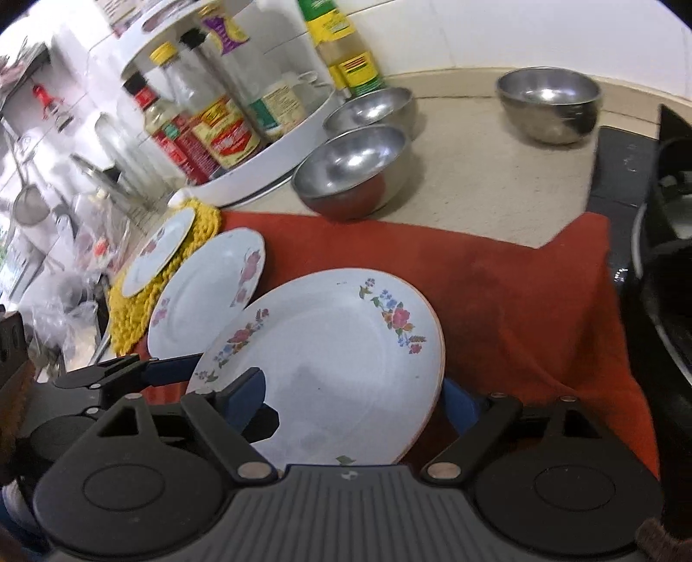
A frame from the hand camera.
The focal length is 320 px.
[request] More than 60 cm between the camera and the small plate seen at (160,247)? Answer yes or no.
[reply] No
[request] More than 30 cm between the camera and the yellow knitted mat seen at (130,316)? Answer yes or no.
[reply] Yes
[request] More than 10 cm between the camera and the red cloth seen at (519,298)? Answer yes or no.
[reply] Yes
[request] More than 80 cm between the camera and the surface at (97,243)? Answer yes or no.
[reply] No
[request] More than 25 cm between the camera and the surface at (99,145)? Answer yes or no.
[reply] Yes
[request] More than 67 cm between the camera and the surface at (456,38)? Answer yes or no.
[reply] No
